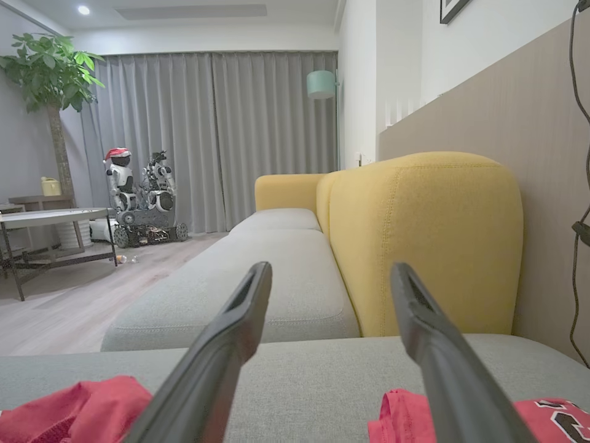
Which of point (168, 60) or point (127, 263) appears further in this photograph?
point (168, 60)

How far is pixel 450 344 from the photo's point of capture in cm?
6.7

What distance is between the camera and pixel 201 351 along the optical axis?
74mm

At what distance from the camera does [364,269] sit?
0.646m

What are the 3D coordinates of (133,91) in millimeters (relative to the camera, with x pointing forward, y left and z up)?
(3750, 1829, 1470)

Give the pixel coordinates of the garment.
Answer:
(75, 403)

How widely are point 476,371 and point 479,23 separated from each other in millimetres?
1580

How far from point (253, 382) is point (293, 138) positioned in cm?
359.4

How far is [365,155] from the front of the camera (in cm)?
213.3

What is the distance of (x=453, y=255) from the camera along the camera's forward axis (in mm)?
543

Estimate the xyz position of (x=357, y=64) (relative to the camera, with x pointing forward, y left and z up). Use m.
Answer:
(2.369, -0.486, 1.195)

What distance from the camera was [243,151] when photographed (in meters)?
3.796

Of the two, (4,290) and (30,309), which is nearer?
(30,309)

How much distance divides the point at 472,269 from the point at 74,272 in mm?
2639

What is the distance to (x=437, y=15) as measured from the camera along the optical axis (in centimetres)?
158.0

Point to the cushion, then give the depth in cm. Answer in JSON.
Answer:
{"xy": [474, 366], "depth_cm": 6.0}

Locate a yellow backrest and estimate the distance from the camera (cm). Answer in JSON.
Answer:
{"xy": [426, 240], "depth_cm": 54.4}

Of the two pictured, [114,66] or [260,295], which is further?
[114,66]

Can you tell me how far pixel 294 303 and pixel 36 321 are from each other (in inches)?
59.76

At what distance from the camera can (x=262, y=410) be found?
0.314m
